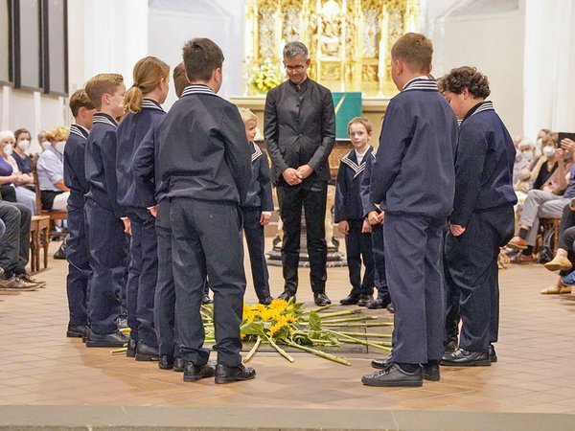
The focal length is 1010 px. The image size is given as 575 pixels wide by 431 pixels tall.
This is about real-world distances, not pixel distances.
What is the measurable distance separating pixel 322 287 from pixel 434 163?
3060mm

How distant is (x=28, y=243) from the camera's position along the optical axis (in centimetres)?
951

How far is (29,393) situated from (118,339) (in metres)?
1.32

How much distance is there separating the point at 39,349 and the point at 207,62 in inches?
83.6

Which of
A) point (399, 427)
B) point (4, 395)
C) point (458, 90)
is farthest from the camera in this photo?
point (458, 90)

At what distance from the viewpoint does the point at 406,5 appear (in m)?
16.7

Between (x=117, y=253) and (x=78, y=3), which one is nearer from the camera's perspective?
(x=117, y=253)

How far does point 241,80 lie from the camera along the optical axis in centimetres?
1836

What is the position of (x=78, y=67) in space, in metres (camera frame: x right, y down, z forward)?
(-3.46, -2.44, 16.66)

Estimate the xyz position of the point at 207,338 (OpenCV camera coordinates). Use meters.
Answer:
(-0.49, 0.75, 6.18)

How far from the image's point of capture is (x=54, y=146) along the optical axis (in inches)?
495

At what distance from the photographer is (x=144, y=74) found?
5605mm

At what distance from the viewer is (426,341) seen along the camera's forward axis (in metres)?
5.11

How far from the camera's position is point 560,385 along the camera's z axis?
5.12 metres

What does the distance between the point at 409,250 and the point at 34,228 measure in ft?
18.9

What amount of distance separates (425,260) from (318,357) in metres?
1.05

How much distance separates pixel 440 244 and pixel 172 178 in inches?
55.4

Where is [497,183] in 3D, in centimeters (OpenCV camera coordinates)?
(118, -18, 565)

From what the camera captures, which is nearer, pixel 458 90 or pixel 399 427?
pixel 399 427

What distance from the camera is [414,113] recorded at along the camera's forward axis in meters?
4.92

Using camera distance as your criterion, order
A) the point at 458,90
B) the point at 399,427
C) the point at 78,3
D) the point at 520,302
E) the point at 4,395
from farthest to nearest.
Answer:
the point at 78,3 > the point at 520,302 > the point at 458,90 > the point at 4,395 > the point at 399,427

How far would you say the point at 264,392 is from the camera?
16.0 feet

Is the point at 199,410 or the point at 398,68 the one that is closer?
the point at 199,410
